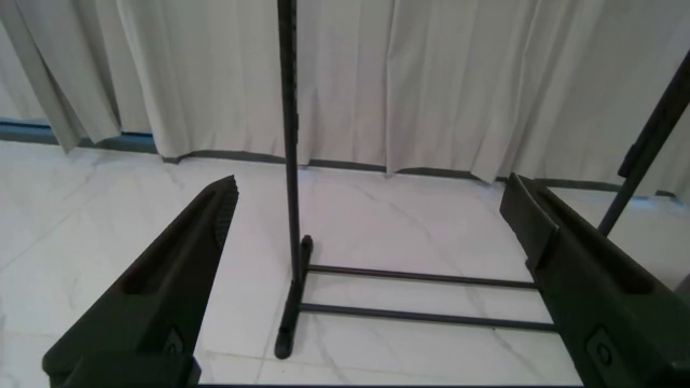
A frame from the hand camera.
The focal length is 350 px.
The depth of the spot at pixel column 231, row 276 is 1.02 meters.
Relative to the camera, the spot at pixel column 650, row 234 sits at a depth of 1.29 meters.
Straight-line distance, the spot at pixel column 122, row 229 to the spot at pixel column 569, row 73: 1.62 meters.
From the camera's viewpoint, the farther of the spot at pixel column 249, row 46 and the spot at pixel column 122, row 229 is the spot at pixel column 249, row 46.
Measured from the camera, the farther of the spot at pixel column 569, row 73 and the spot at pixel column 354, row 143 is the spot at pixel column 354, row 143.
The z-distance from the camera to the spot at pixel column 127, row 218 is 1.20 meters.
